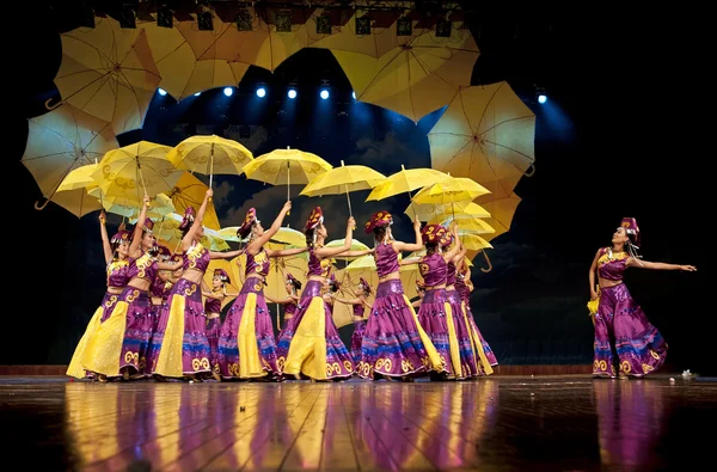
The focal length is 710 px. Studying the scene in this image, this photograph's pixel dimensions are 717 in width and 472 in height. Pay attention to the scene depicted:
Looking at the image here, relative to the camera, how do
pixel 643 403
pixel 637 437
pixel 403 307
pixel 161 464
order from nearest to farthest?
pixel 161 464, pixel 637 437, pixel 643 403, pixel 403 307

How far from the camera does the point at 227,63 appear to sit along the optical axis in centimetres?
1033

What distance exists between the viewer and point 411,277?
11133 millimetres

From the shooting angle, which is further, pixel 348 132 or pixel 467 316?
pixel 348 132

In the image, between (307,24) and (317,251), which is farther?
(307,24)

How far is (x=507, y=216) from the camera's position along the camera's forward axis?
36.4 feet

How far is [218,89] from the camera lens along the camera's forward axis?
11.9 metres

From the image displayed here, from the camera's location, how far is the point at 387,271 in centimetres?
686

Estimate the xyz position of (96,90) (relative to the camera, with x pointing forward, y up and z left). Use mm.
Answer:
(10125, 2084, 3749)

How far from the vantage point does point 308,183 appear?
8.32 meters

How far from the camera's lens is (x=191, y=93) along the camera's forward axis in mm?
10508

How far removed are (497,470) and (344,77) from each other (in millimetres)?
10887

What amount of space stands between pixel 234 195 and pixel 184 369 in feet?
18.8

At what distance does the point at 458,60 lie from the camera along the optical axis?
1042cm

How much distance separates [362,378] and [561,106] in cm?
690

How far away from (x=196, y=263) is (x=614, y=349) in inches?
183

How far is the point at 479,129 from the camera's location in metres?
10.9

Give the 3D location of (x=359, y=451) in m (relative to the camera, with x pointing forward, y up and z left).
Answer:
(1.85, -0.56, 0.00)

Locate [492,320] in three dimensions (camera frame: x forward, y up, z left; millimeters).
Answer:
(11961, -1433, -2270)

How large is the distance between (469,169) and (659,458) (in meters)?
9.41

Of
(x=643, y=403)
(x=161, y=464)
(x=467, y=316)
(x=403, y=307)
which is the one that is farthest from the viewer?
(x=467, y=316)

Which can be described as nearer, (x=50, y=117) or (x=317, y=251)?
(x=317, y=251)

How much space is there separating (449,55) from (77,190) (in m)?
5.64
